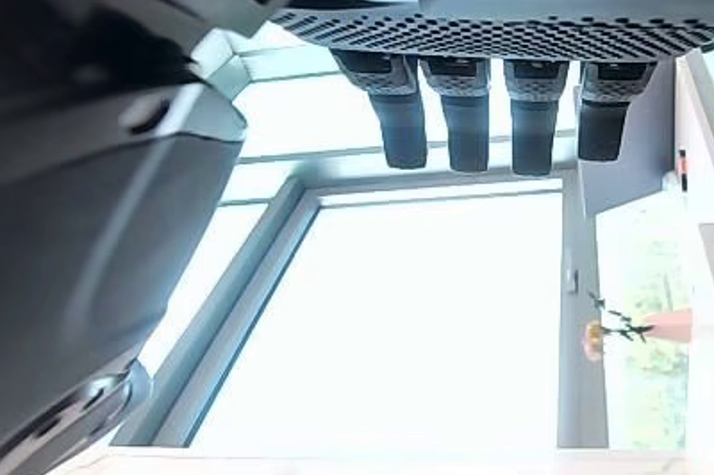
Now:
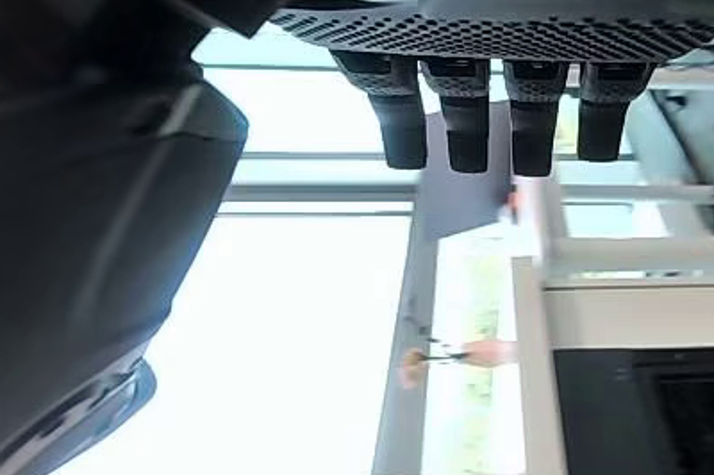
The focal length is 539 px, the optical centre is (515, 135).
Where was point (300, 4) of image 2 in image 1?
on the gripper
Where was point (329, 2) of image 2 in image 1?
on the gripper
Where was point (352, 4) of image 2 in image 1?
on the gripper
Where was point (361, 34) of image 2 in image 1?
on the gripper
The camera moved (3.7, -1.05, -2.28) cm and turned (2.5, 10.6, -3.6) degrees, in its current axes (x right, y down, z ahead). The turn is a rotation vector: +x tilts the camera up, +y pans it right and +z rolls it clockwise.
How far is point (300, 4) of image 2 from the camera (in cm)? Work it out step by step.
Match in image 1: it moves with the camera, so can't triangulate
Depth by eye ≈ 7.6 cm
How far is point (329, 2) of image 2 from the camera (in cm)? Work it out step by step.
Match in image 1: it moves with the camera, so can't triangulate
Depth by eye ≈ 7.6 cm
